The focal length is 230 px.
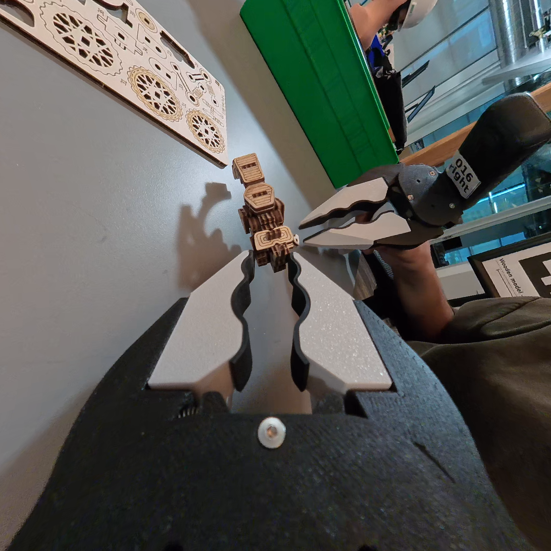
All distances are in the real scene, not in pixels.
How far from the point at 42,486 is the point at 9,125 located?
12.7 centimetres

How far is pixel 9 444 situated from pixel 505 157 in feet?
0.980

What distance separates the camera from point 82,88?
0.376 ft

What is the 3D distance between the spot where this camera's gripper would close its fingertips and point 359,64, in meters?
0.298

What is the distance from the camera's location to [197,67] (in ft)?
0.620

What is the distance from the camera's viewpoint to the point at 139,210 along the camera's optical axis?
120 mm

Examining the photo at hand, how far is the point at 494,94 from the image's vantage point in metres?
4.013

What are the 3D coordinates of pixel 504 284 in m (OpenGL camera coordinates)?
(0.596, -0.023, -0.601)

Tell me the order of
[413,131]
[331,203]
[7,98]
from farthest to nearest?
1. [413,131]
2. [331,203]
3. [7,98]

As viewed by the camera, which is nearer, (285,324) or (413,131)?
(285,324)

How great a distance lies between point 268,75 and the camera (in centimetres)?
31.1

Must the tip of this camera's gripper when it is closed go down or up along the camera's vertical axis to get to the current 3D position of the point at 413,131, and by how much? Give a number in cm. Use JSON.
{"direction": "up", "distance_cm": 294.4}

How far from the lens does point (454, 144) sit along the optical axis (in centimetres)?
214.3

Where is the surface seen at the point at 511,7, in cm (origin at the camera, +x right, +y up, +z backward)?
(358.5, 406.8, -350.7)

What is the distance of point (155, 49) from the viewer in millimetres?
157

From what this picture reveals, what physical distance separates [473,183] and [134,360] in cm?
28.0

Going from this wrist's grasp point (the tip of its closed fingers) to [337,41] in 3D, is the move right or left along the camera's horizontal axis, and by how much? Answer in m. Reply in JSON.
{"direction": "right", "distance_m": 0.075}

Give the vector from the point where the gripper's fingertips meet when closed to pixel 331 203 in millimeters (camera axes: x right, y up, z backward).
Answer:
(55, 56, -73)

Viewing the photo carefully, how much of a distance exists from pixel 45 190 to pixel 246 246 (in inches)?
4.37

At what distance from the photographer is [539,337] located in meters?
0.241

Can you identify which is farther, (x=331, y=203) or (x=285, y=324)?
(x=331, y=203)

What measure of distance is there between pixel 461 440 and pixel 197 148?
0.198 m

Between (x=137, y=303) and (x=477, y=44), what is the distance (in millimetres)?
7013

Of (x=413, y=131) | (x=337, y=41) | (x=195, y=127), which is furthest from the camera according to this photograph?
(x=413, y=131)

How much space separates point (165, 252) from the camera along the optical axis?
0.124m

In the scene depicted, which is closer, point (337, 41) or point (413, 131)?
point (337, 41)

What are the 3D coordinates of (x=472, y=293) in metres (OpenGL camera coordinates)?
(2.095, -0.194, -2.455)
